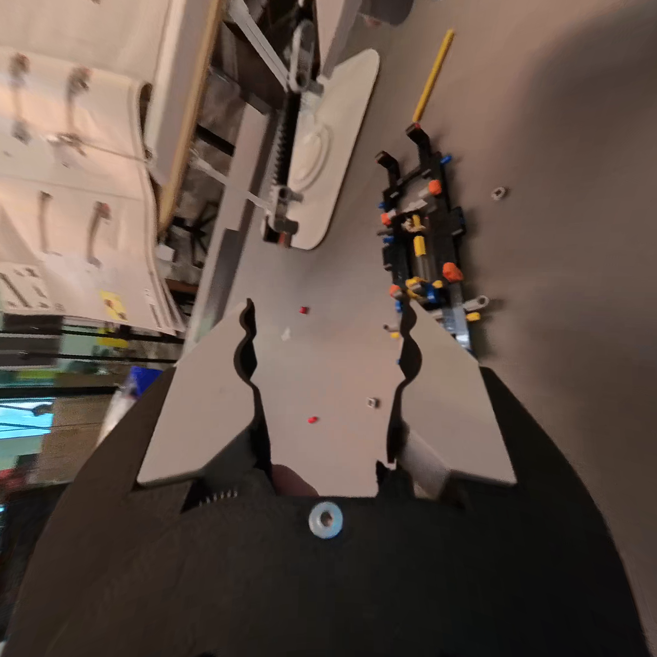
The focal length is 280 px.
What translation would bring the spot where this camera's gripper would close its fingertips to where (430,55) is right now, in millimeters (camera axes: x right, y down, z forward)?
(92, -231, 97)

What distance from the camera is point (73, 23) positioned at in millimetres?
228

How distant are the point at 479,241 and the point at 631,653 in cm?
20.3

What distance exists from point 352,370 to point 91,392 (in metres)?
1.844

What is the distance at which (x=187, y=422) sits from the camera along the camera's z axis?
0.233ft

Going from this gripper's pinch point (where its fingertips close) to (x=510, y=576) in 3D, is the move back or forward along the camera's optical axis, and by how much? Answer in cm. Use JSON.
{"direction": "back", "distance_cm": 10.9}

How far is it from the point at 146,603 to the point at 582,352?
0.201 meters

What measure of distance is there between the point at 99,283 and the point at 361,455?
31.8 cm

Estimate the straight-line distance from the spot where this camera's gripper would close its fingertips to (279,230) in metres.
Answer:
0.048

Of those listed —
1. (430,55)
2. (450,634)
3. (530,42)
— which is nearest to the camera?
(450,634)

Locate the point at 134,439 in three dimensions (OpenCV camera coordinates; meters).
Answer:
(-0.047, 0.027, 0.067)

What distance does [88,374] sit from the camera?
3440 millimetres

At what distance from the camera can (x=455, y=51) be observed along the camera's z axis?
23.1 cm

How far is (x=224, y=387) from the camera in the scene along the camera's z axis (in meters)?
0.081

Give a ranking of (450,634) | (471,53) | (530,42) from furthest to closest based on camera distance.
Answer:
1. (471,53)
2. (530,42)
3. (450,634)

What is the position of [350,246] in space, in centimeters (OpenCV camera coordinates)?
(2.3, -8.8, 29.5)

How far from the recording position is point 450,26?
0.782ft

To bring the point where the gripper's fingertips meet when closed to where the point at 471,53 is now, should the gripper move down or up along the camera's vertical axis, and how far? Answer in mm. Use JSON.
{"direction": "up", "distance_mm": 204}

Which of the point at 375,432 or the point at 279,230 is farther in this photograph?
the point at 375,432

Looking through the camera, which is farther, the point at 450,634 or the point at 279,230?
the point at 279,230

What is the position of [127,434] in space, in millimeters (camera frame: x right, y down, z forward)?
(-50, 26, 68)

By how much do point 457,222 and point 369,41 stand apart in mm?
278

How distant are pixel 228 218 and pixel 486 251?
1.722 feet

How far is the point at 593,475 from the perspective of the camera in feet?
0.464

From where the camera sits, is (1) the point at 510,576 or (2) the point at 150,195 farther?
(2) the point at 150,195

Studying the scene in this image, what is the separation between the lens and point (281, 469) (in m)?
0.174

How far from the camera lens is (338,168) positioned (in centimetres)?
32.1
